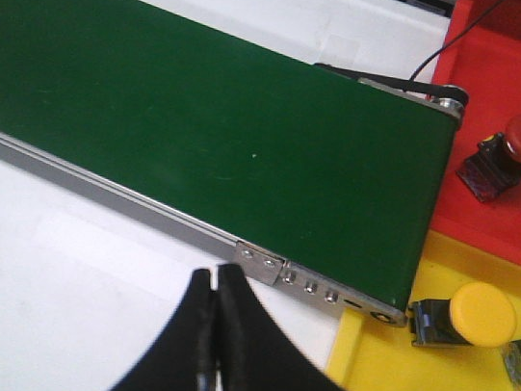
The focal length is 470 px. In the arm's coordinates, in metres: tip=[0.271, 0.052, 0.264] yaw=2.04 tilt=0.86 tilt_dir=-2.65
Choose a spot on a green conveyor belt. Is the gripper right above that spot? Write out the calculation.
Green conveyor belt: at (178, 99)
Where the gripper would land: (230, 379)
Gap right in the image ≈ -0.030 m
Gap up in the image ≈ 0.188 m
Image right, in the arm's axes = (cos(yaw), sin(yaw)) = (cos(2.04), sin(2.04)) = (-0.452, 0.892)
Image up, in the arm's axes = (-sin(yaw), cos(yaw)) = (-0.892, -0.452)
Move = gap right × image right + gap up × image up = -0.030 × (-0.452, 0.892) + 0.188 × (-0.892, -0.452) = (-0.154, -0.112) m
Goal = tip + move = (0.271, 0.052) + (-0.154, -0.112) = (0.117, -0.060) m
Distance to move = √((-0.154)² + (-0.112)²) = 0.190 m
Lined up (within 0.02 m)? 0.190 ≥ 0.02, so no
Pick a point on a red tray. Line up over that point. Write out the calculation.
Red tray: at (485, 70)
Where the gripper would land: (230, 379)
Gap right in the image ≈ 0.247 m
Gap up in the image ≈ 0.262 m
Image right, in the arm's axes = (cos(yaw), sin(yaw)) = (cos(2.04), sin(2.04)) = (-0.452, 0.892)
Image up, in the arm's axes = (-sin(yaw), cos(yaw)) = (-0.892, -0.452)
Move = gap right × image right + gap up × image up = 0.247 × (-0.452, 0.892) + 0.262 × (-0.892, -0.452) = (-0.345, 0.102) m
Goal = tip + move = (0.271, 0.052) + (-0.345, 0.102) = (-0.074, 0.154) m
Distance to move = √((-0.345)² + 0.102²) = 0.360 m
Already lined up (within 0.02 m)? 0.360 ≥ 0.02, so no
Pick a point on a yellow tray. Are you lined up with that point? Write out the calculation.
Yellow tray: at (370, 360)
Where the gripper would land: (230, 379)
Gap right in the image ≈ 0.100 m
Gap up in the image ≈ 0.016 m
Image right, in the arm's axes = (cos(yaw), sin(yaw)) = (cos(2.04), sin(2.04)) = (-0.452, 0.892)
Image up, in the arm's axes = (-sin(yaw), cos(yaw)) = (-0.892, -0.452)
Move = gap right × image right + gap up × image up = 0.100 × (-0.452, 0.892) + 0.016 × (-0.892, -0.452) = (-0.059, 0.082) m
Goal = tip + move = (0.271, 0.052) + (-0.059, 0.082) = (0.212, 0.134) m
Distance to move = √((-0.059)² + 0.082²) = 0.101 m
Lined up (within 0.02 m)? 0.101 ≥ 0.02, so no
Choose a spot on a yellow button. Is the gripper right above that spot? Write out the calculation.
Yellow button: at (471, 316)
Where the gripper would land: (230, 379)
Gap right in the image ≈ 0.141 m
Gap up in the image ≈ 0.029 m
Image right, in the arm's axes = (cos(yaw), sin(yaw)) = (cos(2.04), sin(2.04)) = (-0.452, 0.892)
Image up, in the arm's axes = (-sin(yaw), cos(yaw)) = (-0.892, -0.452)
Move = gap right × image right + gap up × image up = 0.141 × (-0.452, 0.892) + 0.029 × (-0.892, -0.452) = (-0.090, 0.113) m
Goal = tip + move = (0.271, 0.052) + (-0.090, 0.113) = (0.181, 0.165) m
Distance to move = √((-0.090)² + 0.113²) = 0.144 m
Lined up (within 0.02 m)? 0.144 ≥ 0.02, so no
